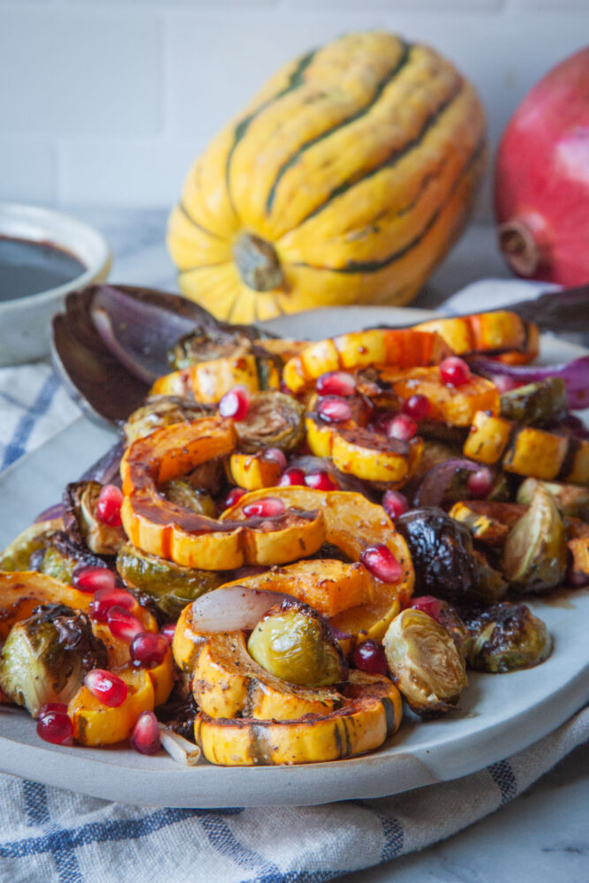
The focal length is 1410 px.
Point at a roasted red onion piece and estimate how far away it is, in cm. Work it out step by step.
Position in the image: (232, 608)
Edges: (192, 617), (290, 596)
Size in the image = sqrt((290 - 192)^2 + (617 - 596)^2) = 100 px
True size: about 3.2 cm
Distance = focal length * true size / size in the image = 1410 * 3.2 / 100 = 45.1 cm
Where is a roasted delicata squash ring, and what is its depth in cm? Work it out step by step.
Position in the image: (307, 731)
Edges: (203, 750), (401, 710)
Size in the image = sqrt((401 - 203)^2 + (750 - 710)^2) = 202 px
True size: about 6.0 cm
Distance = focal length * true size / size in the image = 1410 * 6.0 / 202 = 41.9 cm
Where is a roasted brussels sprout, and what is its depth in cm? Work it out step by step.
Position in the image: (536, 547)
Edges: (528, 591), (545, 489)
Size in the image = sqrt((545 - 528)^2 + (591 - 489)^2) = 103 px
True size: about 3.7 cm
Distance = focal length * true size / size in the image = 1410 * 3.7 / 103 = 50.7 cm
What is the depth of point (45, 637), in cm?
44.9
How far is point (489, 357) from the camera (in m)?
0.641
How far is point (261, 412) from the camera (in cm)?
56.1
